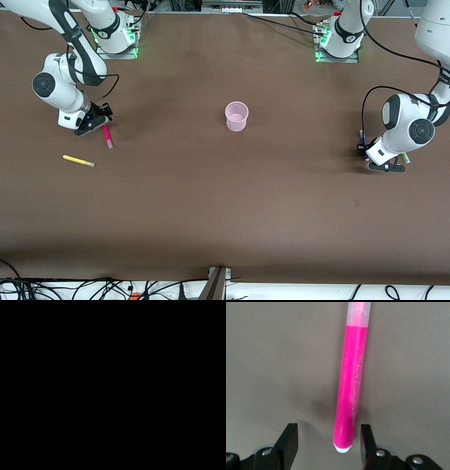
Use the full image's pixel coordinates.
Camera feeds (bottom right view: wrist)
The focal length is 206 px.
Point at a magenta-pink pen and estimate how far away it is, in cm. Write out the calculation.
Pixel: (353, 376)
Opposite edges: (341, 360), (363, 363)
Span in the image = sqrt((363 - 341)^2 + (363 - 360)^2) = 22 px
Physical span ≈ 1.6 cm
Distance = focal length * physical span / span in the image = 206 * 1.6 / 22 = 15.0 cm
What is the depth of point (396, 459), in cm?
11.7
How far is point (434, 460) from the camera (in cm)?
16.3
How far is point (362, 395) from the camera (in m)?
0.157
